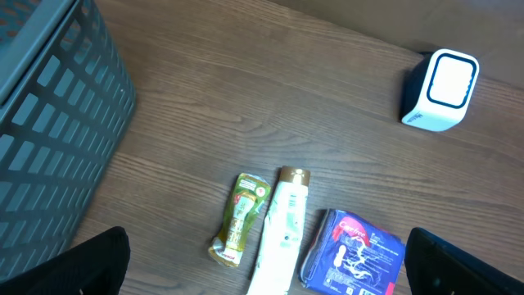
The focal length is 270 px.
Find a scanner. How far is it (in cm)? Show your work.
Position in the image: (440, 90)
Edges: (425, 129), (450, 49)
Size in the image = sqrt((450 - 425)^2 + (129 - 49)^2) = 84 px
Actual size: about 14.1 cm
Distance from the camera = focal length * actual size / size in the image = 270 * 14.1 / 84 = 45.3 cm
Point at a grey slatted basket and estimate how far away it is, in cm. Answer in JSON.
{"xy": [49, 123], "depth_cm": 24.1}
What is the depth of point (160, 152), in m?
0.44
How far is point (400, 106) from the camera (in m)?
0.52
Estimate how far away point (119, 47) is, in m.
0.47
